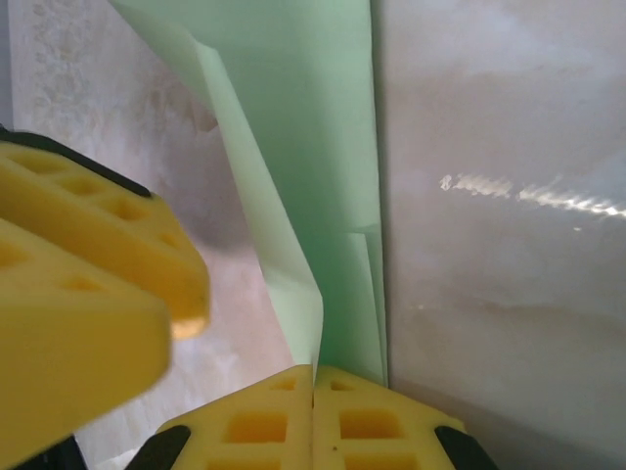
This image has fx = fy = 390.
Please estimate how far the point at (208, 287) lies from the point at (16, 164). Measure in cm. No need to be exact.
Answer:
5 cm
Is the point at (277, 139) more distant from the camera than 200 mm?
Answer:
no
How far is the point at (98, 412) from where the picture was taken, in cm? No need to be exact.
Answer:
6 cm
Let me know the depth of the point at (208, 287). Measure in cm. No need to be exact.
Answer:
8 cm
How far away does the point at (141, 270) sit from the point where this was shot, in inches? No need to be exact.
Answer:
3 in
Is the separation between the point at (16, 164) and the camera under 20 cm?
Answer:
yes
